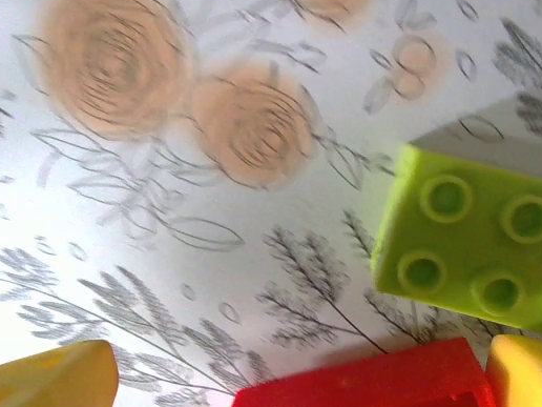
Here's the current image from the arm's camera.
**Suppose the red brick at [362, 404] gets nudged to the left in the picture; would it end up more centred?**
yes

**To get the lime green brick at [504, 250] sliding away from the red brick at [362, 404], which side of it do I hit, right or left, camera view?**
left

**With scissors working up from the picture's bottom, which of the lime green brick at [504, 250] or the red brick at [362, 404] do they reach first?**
the red brick

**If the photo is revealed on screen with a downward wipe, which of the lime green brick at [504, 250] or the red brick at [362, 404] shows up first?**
the lime green brick

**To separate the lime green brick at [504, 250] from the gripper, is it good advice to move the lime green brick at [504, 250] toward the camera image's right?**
yes

